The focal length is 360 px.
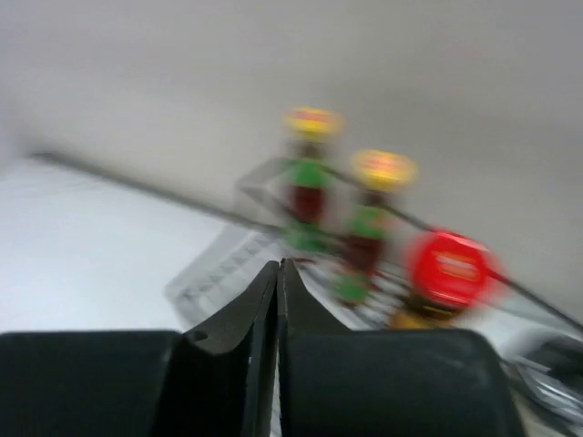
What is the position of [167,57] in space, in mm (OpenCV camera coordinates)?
(-172, -223, 488)

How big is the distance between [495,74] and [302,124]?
213 millimetres

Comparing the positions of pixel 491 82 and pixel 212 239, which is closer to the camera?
pixel 491 82

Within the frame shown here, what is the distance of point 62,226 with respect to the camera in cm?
64.8

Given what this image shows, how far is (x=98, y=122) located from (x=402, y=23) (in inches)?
21.44

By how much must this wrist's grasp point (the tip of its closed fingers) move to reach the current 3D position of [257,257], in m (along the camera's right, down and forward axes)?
(-0.055, 0.042, 0.460)

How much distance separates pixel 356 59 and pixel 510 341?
0.44m

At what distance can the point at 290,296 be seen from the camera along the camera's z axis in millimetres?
101

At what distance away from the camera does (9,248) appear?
615mm

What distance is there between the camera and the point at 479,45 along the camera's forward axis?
340mm

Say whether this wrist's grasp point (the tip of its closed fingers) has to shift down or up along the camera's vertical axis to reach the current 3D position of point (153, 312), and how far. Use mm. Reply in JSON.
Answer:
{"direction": "down", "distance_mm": 119}

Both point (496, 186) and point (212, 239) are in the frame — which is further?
point (212, 239)

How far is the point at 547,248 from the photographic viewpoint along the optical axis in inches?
18.54

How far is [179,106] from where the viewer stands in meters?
0.54

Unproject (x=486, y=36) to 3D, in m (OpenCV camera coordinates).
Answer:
(0.181, -0.172, 0.332)

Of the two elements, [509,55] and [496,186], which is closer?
[509,55]

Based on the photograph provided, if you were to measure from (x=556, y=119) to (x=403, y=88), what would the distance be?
15.5cm

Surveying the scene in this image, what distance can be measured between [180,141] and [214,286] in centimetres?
24.6

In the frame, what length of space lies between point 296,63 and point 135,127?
1.108 ft

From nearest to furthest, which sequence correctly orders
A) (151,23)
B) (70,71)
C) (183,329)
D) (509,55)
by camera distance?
(509,55) < (151,23) < (183,329) < (70,71)

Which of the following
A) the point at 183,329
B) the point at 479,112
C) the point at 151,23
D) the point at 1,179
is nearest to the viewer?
the point at 479,112

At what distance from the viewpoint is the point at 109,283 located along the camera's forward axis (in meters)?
0.57

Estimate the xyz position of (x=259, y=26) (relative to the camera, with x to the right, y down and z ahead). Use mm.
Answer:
(-39, -223, 409)

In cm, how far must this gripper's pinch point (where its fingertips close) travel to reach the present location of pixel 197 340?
8.0

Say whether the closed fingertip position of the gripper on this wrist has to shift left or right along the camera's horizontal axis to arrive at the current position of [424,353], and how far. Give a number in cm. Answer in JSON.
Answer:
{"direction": "right", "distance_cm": 1.7}

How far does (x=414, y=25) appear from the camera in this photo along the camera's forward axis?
0.35 meters

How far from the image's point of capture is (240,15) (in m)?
0.41
